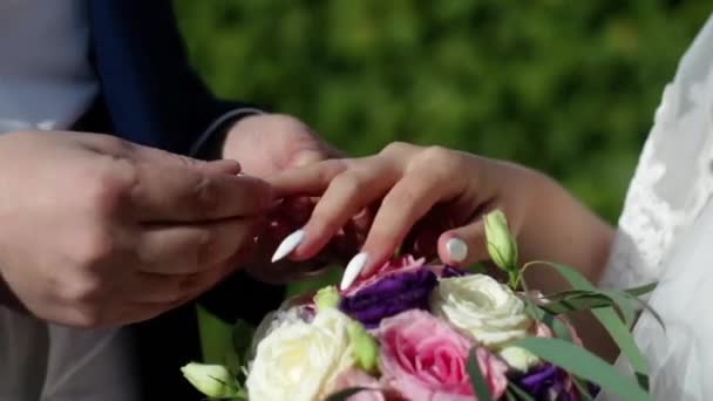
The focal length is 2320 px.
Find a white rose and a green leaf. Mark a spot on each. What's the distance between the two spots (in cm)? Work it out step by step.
White rose: at (481, 308), depth ~ 121.7 cm
Green leaf: at (606, 320), depth ~ 123.6 cm
Offset across the image ~ 6.8 cm
Depth offset = 123.6 - 121.7 = 1.9 cm
Straight-line distance = sqrt(offset across the image**2 + depth offset**2) = sqrt(6.8**2 + 1.9**2) = 7.1 cm
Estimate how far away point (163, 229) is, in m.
1.270
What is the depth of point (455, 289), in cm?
123.6
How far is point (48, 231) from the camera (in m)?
1.269
